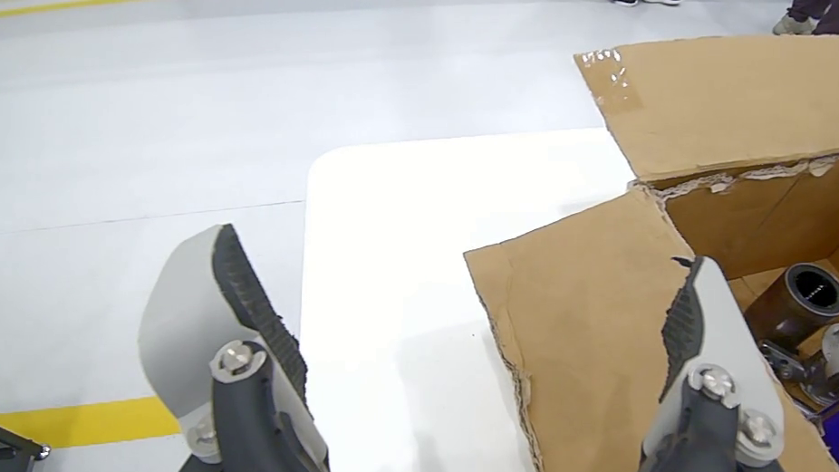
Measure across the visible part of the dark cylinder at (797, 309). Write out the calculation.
Physical size: about 4.7 cm
Endpoints: (774, 282), (815, 330)
Apparent size = sqrt((815 - 774)^2 + (330 - 282)^2) = 63 px
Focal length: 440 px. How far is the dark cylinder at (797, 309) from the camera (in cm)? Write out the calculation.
Distance = focal length * physical size / apparent size = 440 * 4.7 / 63 = 32.8 cm
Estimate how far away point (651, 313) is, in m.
0.229
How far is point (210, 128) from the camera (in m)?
1.636
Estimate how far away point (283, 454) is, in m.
0.068
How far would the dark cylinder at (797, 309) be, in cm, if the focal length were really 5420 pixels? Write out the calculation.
Distance = focal length * physical size / apparent size = 5420 * 4.7 / 63 = 404.3 cm
